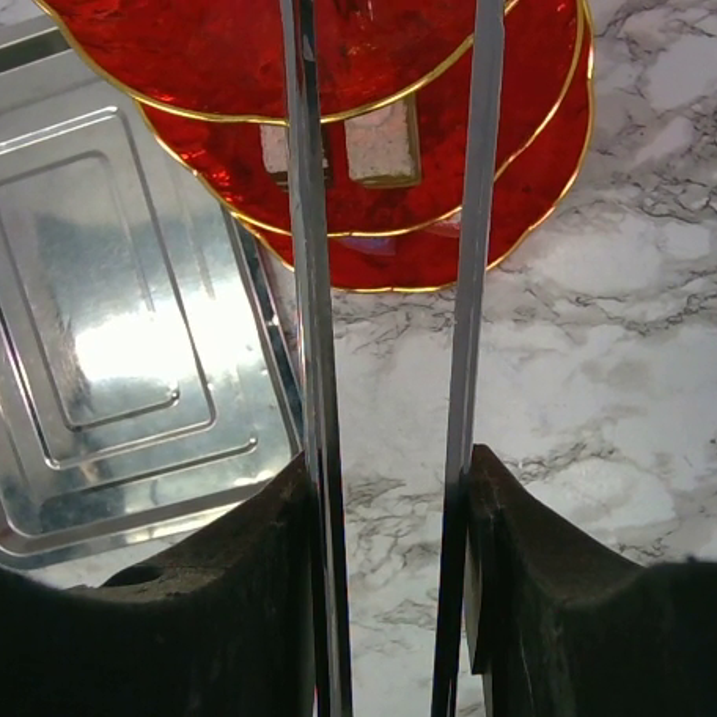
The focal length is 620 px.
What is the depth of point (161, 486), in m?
0.433
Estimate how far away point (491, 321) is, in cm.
40.4
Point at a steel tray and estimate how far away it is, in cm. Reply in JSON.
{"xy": [109, 382], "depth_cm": 42.7}
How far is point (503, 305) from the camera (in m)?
0.402
